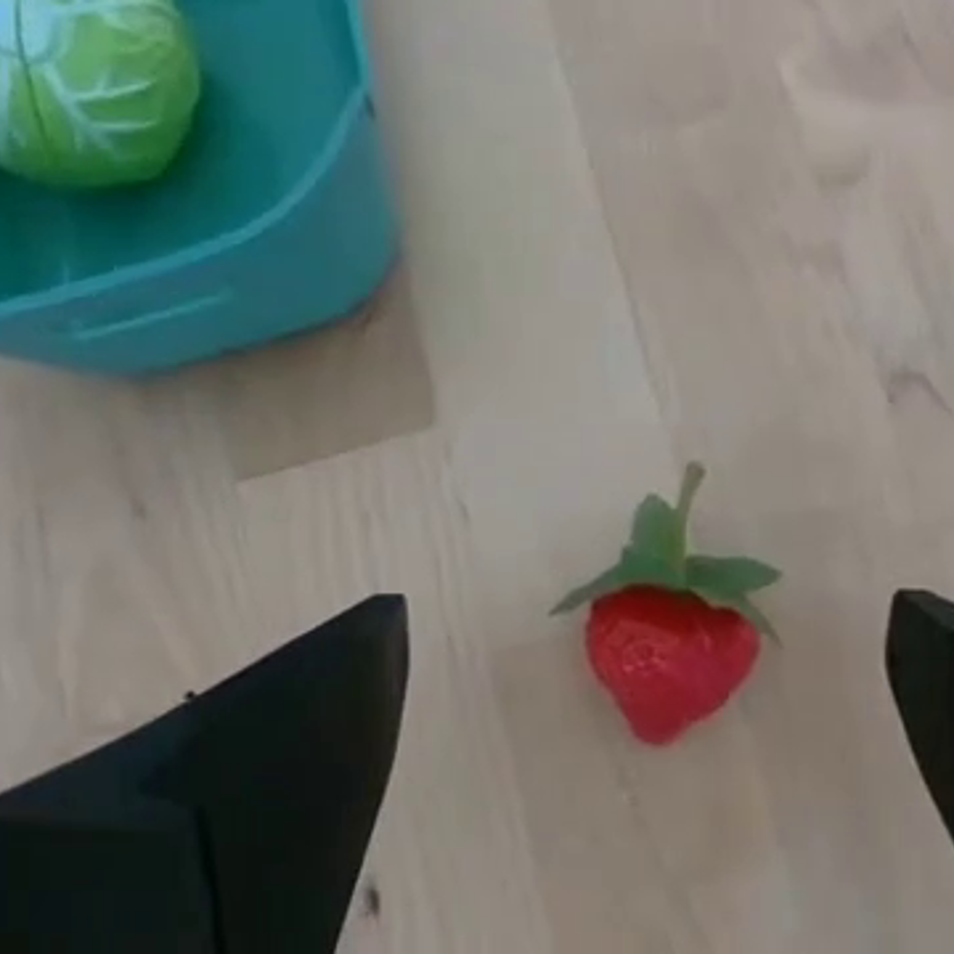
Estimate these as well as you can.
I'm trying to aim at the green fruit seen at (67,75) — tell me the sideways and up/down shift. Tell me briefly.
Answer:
Roughly 105 mm left and 71 mm up.
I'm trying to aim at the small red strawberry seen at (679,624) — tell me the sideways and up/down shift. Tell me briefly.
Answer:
Roughly 9 mm right and 19 mm down.
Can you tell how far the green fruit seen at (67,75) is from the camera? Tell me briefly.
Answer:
The depth is 161 mm.
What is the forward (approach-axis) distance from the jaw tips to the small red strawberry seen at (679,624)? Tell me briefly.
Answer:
31 mm from the fingertips.
